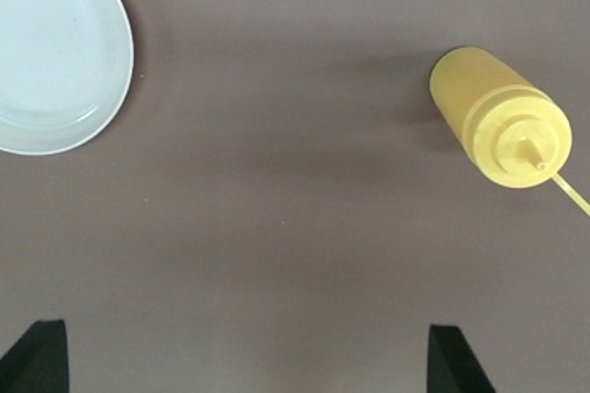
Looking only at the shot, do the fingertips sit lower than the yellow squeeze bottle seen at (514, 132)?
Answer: yes
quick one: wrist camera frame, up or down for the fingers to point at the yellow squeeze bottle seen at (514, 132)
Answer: up
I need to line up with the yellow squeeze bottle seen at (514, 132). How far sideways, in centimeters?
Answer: 14.8 right
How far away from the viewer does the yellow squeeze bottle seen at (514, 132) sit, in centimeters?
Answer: 37.6
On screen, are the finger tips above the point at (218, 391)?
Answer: yes
